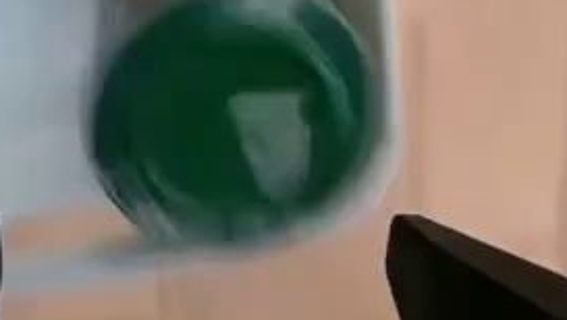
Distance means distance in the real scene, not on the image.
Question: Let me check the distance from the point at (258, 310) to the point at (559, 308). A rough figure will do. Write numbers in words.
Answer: one hundred seventy-seven millimetres

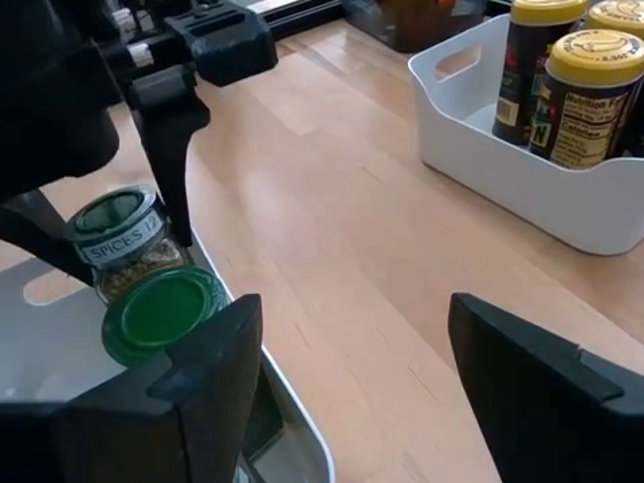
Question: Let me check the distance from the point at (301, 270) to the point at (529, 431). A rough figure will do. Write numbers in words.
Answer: two hundred forty millimetres

